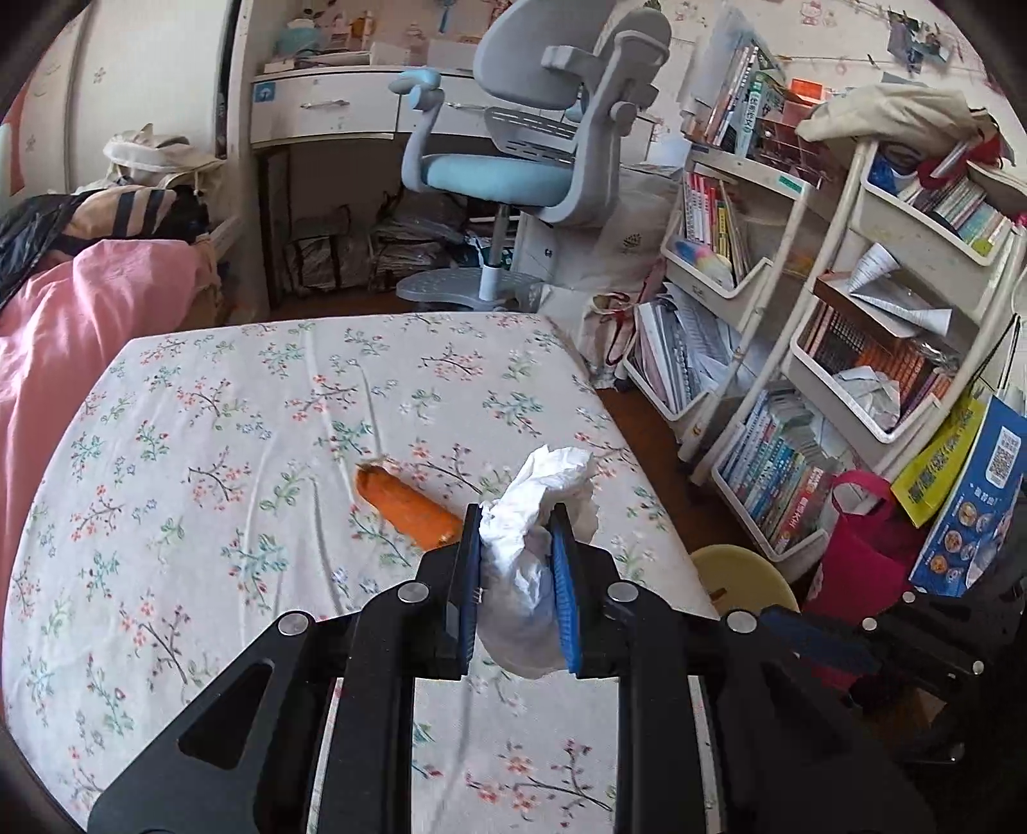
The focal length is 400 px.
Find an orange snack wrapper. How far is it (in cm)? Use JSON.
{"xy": [404, 504], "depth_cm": 21.1}
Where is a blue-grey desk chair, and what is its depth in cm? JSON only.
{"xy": [527, 160], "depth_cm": 60.7}
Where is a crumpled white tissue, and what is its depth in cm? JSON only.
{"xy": [536, 513], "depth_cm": 10.4}
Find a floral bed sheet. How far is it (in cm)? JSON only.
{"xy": [192, 449], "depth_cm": 22.0}
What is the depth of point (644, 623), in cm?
6.7
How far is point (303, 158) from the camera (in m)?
1.145
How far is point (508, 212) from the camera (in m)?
0.816
